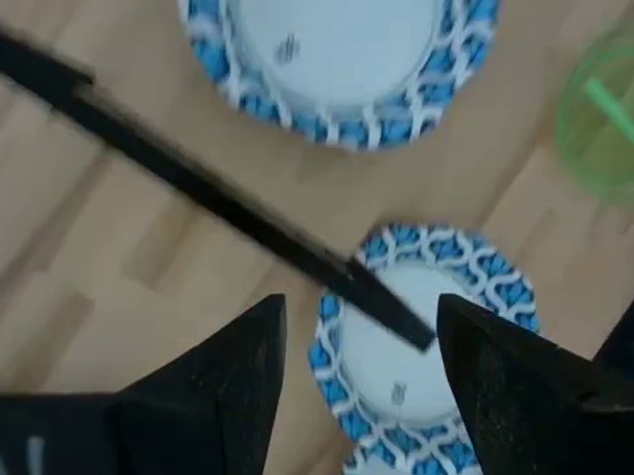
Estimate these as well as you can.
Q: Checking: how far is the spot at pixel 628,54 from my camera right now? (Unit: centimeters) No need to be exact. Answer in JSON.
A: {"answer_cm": 38}
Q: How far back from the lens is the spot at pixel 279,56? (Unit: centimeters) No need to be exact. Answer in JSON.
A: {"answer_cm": 26}
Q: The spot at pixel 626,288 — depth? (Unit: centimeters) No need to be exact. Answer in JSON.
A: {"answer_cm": 43}
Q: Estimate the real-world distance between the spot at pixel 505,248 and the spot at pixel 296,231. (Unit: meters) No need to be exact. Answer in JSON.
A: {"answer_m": 0.19}
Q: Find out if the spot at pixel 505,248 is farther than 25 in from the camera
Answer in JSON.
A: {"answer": false}
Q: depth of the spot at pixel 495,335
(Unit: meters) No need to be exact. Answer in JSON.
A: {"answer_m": 0.08}
